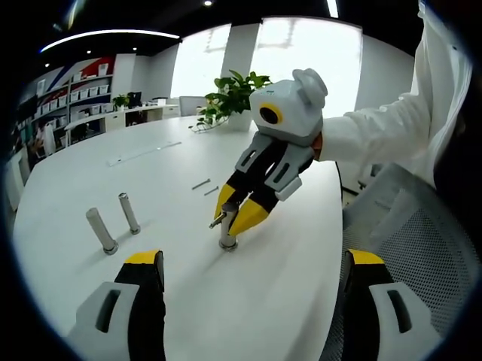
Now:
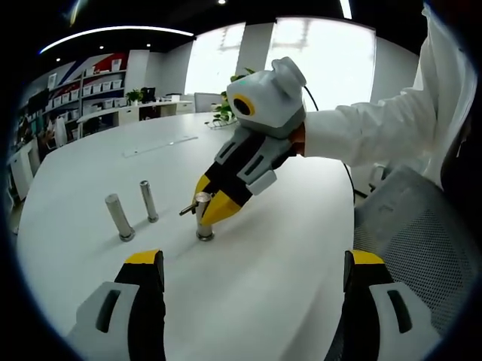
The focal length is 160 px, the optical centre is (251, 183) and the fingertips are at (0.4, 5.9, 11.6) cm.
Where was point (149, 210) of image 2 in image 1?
[130, 222]
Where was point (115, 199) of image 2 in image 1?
[94, 213]
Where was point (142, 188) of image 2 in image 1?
[121, 200]
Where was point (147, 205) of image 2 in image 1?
[128, 217]
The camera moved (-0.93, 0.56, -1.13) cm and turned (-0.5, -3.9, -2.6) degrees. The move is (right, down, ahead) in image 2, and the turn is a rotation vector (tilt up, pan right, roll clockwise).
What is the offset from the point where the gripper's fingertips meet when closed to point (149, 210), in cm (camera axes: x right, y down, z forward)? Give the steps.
Match in image 1: (130, 222)
Lens distortion: too large to triangulate
Depth by eye ≈ 19.1 cm
Right of the camera ≈ -14.6 cm
Down from the camera ≈ 3.9 cm
From the fingertips = (right, down, depth) - fingertips = (-14.6, 3.9, 19.1) - (0.4, 5.9, 11.6) = (-15.0, -2.0, 7.5) cm
Would the fingertips close on that exact spot? no
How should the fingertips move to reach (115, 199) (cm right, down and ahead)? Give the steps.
Match in image 1: (94, 213)
Lens distortion: too large to triangulate
Depth by eye ≈ 13.6 cm
Right of the camera ≈ -16.1 cm
Down from the camera ≈ 1.8 cm
From the fingertips = (right, down, depth) - fingertips = (-16.1, 1.8, 13.6) - (0.4, 5.9, 11.6) = (-16.5, -4.1, 2.0) cm
Would the fingertips close on that exact spot? no
